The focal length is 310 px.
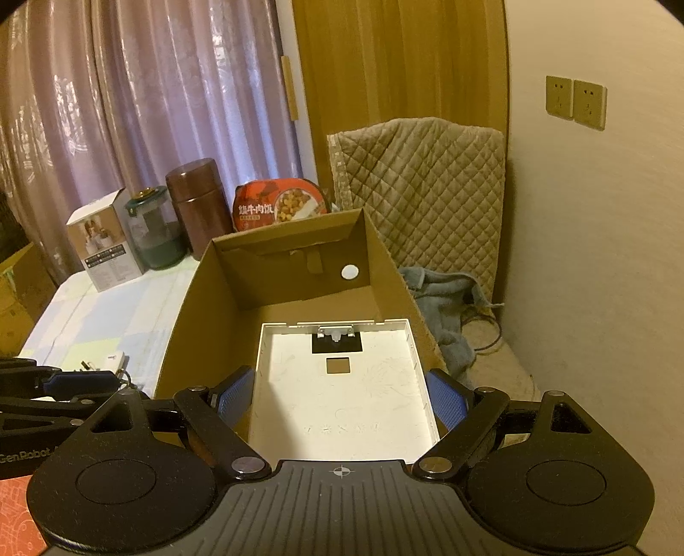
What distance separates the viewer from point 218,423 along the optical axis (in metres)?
0.074

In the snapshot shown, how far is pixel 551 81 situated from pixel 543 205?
11.86 inches

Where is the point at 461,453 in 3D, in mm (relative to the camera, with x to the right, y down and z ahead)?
(26, 34, 61)

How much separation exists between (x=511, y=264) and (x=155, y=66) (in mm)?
1633

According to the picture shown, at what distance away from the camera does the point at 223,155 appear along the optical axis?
1.309 metres

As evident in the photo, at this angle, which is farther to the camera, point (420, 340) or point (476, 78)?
point (476, 78)

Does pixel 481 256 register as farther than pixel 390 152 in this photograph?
Yes

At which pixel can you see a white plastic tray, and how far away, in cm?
(342, 397), 13.8 cm

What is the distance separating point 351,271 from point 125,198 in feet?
1.795

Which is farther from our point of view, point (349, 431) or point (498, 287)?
point (498, 287)

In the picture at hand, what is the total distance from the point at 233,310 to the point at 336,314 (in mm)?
149

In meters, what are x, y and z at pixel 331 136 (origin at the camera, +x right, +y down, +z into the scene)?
(-0.019, -0.322, 0.590)

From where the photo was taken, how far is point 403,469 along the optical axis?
0.058 metres

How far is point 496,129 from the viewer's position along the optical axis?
660mm

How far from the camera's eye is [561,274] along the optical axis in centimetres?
62.6

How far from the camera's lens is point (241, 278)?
0.443 m

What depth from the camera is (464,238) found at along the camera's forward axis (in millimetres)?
735

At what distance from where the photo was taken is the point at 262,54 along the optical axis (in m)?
1.076
